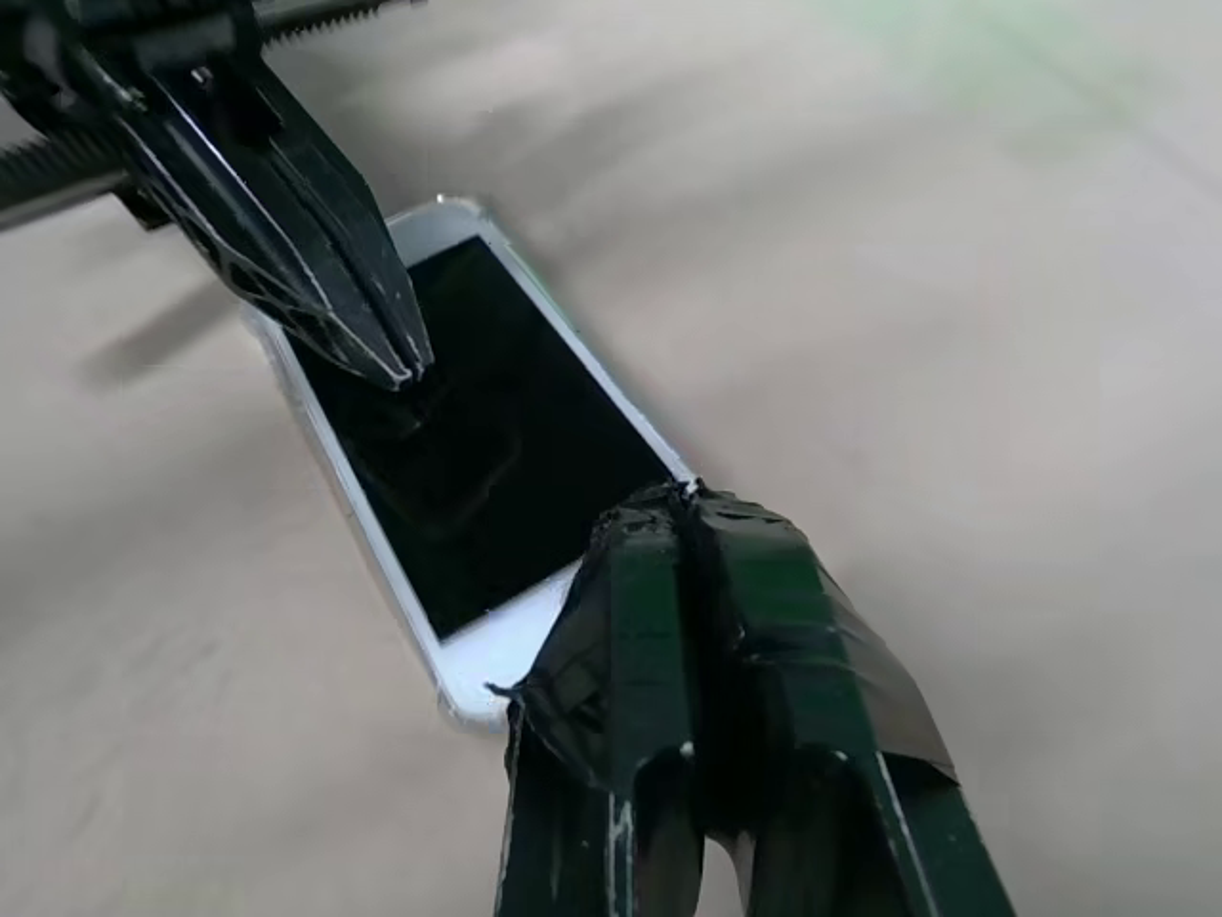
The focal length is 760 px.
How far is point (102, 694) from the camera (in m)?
0.133
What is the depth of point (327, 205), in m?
0.144
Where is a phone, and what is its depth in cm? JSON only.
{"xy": [478, 476], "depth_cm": 14.8}
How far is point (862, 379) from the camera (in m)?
0.155
